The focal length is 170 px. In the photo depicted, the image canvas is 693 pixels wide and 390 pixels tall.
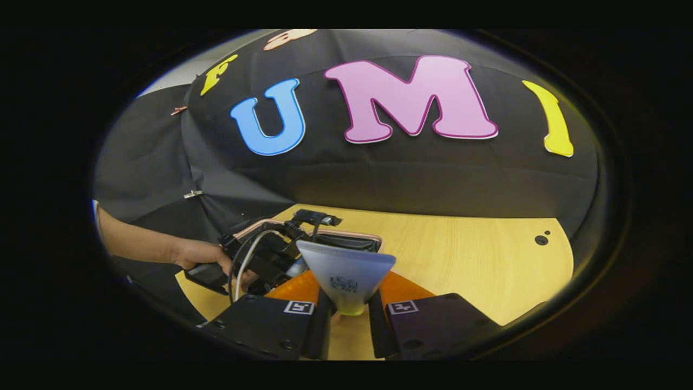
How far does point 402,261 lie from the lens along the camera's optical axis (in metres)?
0.355

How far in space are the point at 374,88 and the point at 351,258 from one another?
1.323 feet

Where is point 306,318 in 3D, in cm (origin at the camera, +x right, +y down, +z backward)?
(-1.9, 5.9, -5.8)

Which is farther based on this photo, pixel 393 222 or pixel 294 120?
pixel 393 222

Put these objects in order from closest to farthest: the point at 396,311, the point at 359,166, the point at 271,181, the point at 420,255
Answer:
1. the point at 396,311
2. the point at 420,255
3. the point at 359,166
4. the point at 271,181

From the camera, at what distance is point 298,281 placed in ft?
0.344

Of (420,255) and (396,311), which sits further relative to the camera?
(420,255)

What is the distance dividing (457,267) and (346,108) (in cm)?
51.6

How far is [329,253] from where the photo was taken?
7.0 centimetres

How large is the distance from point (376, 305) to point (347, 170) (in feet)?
1.469

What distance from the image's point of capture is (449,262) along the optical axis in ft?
1.016

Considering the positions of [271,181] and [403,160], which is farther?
[271,181]

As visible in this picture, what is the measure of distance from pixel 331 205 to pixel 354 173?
20.7 cm

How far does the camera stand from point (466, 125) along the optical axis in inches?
9.60

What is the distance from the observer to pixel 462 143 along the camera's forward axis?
284mm

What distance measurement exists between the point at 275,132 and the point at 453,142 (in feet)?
1.740

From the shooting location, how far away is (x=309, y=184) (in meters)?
0.586

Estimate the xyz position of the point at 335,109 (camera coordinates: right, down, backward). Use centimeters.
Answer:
(-2.9, -29.1, -35.0)

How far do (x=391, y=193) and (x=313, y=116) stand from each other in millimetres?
347

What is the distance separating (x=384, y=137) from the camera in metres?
0.366

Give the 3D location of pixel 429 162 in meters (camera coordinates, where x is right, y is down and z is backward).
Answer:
(0.211, -0.133, -0.363)

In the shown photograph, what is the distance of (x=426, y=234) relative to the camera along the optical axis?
16.65 inches

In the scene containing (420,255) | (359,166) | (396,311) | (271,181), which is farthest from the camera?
(271,181)
